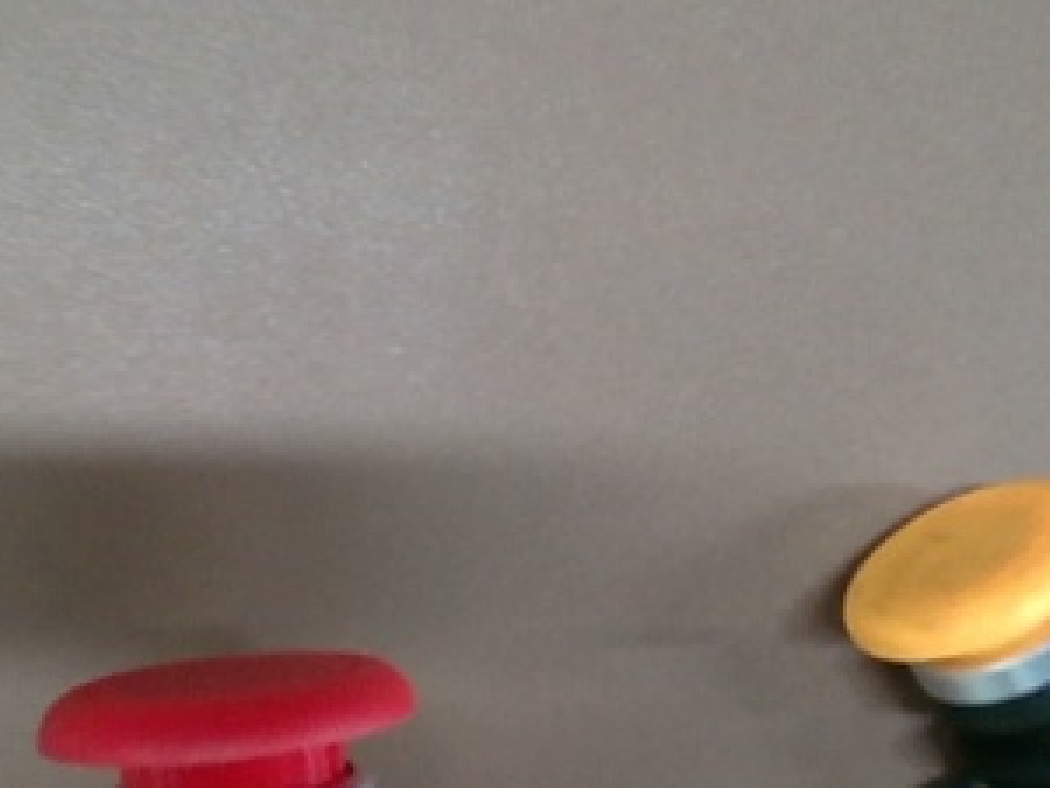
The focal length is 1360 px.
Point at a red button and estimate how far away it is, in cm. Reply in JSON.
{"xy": [232, 737], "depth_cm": 13.6}
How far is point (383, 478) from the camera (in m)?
0.203
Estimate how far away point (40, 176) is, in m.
0.191
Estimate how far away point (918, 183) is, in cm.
20.6
